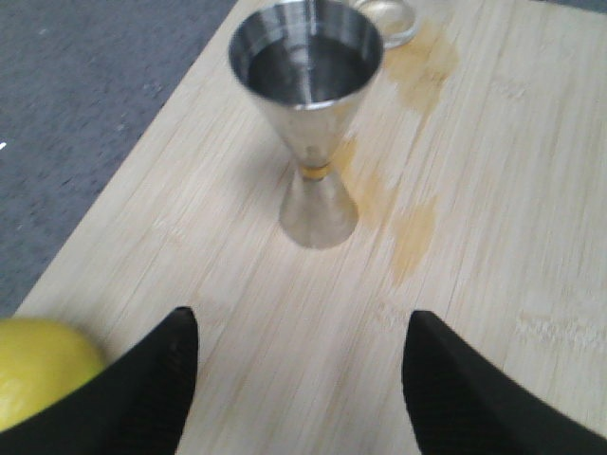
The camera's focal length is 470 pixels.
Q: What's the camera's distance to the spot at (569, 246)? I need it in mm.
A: 227
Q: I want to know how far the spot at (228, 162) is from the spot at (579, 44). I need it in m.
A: 0.226
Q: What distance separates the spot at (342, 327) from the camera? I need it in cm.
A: 21.4
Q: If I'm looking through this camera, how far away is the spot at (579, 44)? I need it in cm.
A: 29.0
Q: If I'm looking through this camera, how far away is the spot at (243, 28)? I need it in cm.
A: 14.9
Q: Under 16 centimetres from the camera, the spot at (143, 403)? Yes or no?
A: Yes
